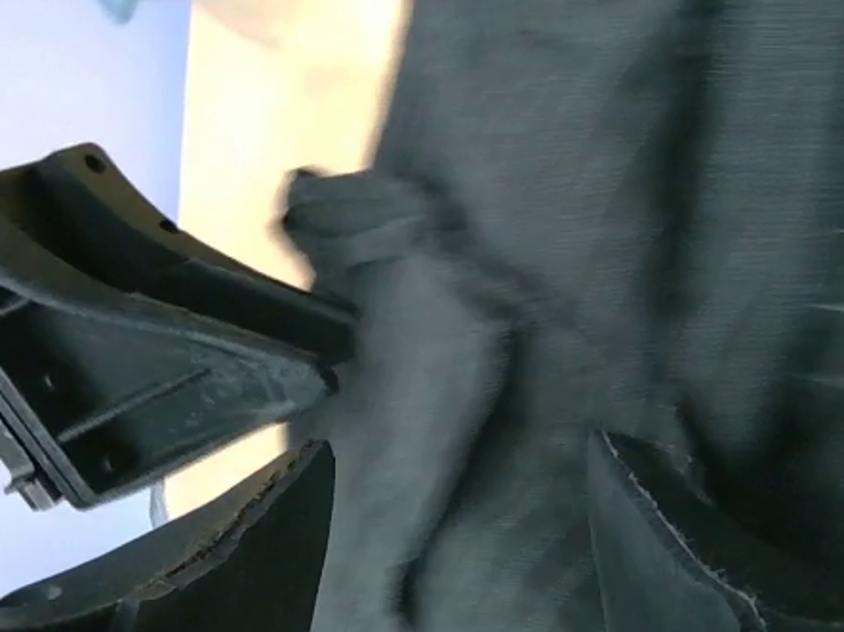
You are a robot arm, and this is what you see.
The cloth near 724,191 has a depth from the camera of 134 millimeters.
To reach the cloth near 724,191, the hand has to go right.
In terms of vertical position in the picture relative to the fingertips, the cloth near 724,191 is further up.
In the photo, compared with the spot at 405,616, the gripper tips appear higher.
